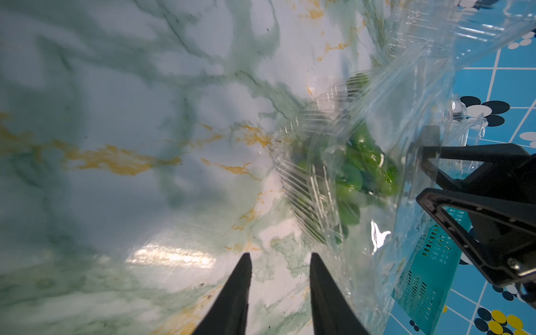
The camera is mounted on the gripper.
Distance from the claw tips to the teal basket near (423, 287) is estimated at four hundred twenty-four millimetres.
